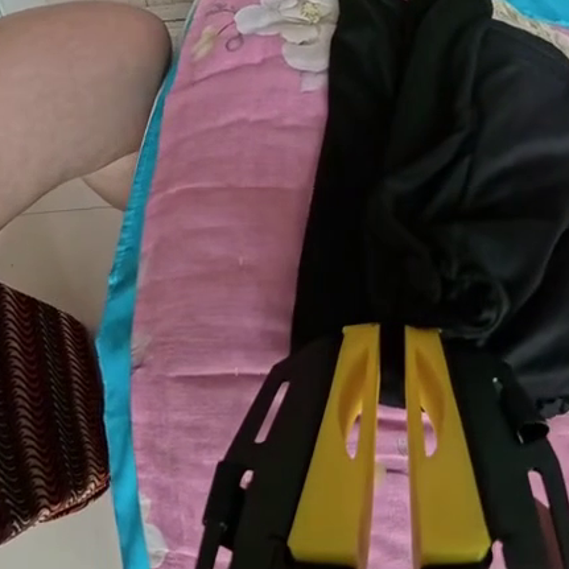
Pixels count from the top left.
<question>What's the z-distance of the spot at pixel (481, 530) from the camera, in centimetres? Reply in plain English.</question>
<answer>The camera sees the spot at pixel (481, 530) at a depth of 5.0 centimetres.</answer>
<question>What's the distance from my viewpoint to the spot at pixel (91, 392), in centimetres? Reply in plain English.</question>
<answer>From the viewpoint of this photo, the spot at pixel (91, 392) is 78.0 centimetres away.</answer>
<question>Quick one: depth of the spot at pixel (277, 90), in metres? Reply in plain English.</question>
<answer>The spot at pixel (277, 90) lies at roughly 0.299 metres from the camera.</answer>
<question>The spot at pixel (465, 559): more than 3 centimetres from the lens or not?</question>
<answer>yes</answer>
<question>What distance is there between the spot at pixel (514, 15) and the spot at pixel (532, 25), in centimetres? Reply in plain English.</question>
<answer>The distance from the spot at pixel (514, 15) to the spot at pixel (532, 25) is 3.7 centimetres.</answer>
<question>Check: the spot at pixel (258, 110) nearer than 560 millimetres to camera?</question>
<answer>yes</answer>
